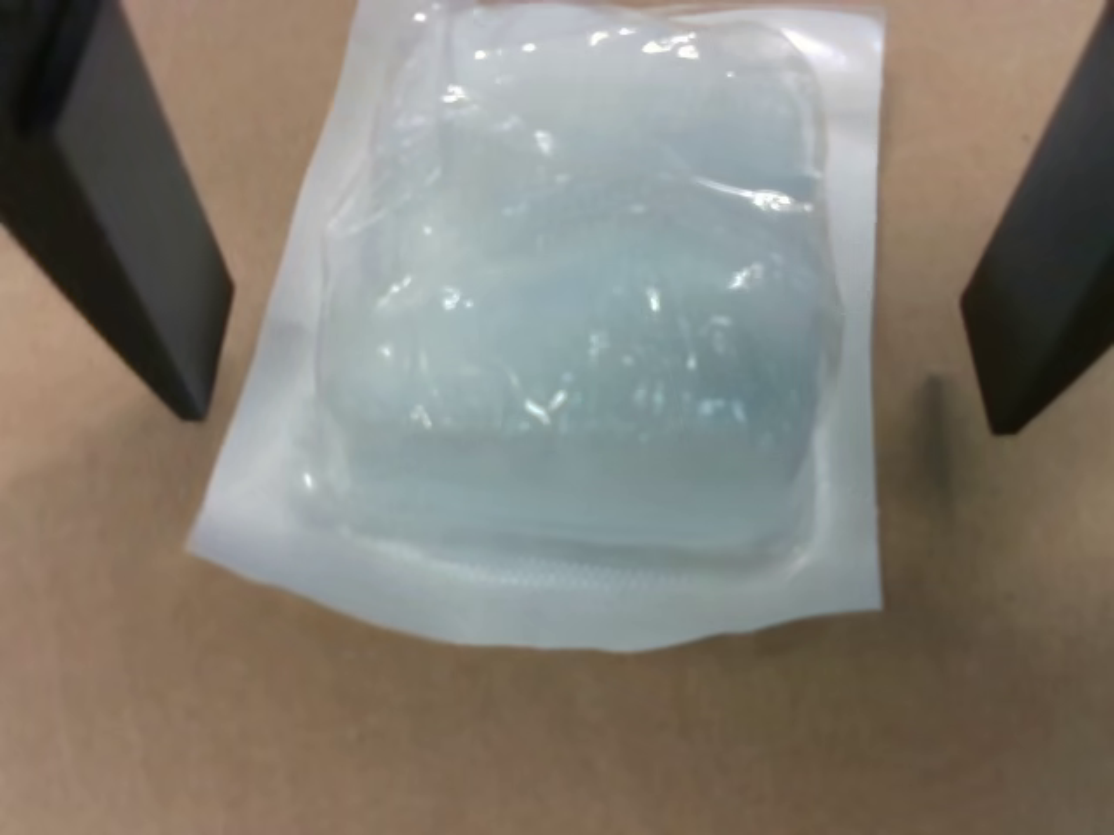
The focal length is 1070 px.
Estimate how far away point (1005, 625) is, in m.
0.115
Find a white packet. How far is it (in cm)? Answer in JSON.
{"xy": [547, 456], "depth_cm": 10.2}
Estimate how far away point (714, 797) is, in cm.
10.7
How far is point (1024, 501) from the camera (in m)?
0.121
